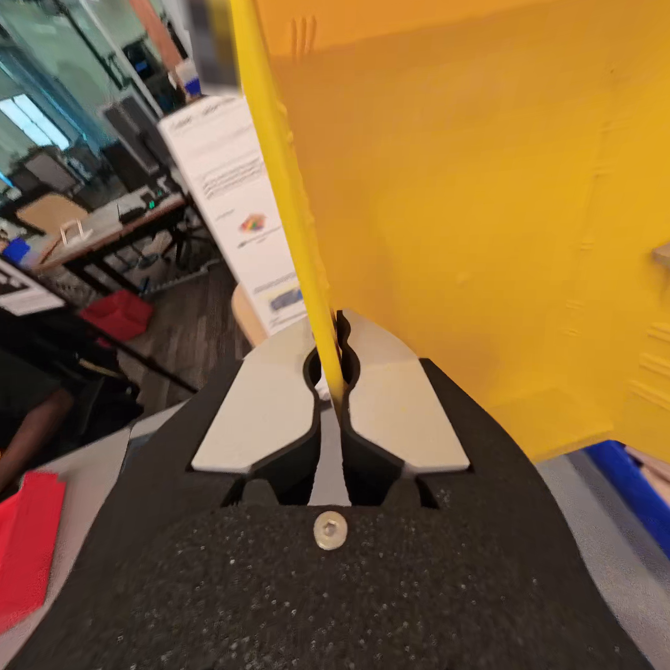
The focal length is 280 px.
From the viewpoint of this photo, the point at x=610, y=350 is 20.0 centimetres away.
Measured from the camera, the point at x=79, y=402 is 102.0 centimetres away.
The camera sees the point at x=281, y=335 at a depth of 10.6 centimetres.
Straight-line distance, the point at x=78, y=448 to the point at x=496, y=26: 132.5 centimetres.
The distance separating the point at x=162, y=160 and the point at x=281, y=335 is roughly 184.9 centimetres.
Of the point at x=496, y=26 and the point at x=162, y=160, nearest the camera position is the point at x=496, y=26.
